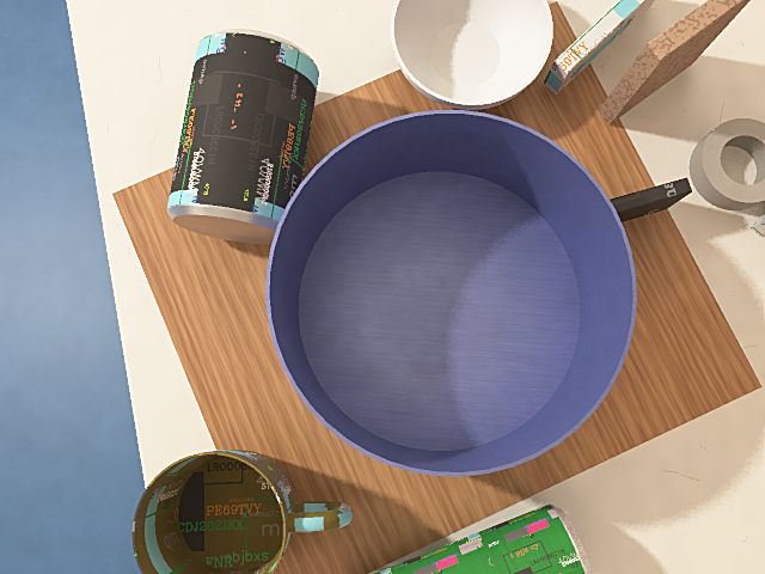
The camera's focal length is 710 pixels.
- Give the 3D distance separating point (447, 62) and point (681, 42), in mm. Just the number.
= 149
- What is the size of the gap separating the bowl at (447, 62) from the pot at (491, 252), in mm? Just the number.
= 29
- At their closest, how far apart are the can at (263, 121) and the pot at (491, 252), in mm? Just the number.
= 5
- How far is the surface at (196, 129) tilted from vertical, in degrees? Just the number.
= 56
